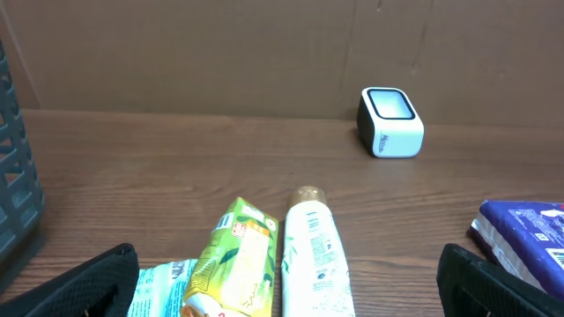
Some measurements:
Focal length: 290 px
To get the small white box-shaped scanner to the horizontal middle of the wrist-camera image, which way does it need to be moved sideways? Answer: left
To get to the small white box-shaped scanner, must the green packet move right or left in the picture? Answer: right
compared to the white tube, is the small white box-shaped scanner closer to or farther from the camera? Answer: farther
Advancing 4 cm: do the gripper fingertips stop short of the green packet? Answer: yes
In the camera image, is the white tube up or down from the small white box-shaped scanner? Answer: down
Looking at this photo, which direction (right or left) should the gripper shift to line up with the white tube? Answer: right
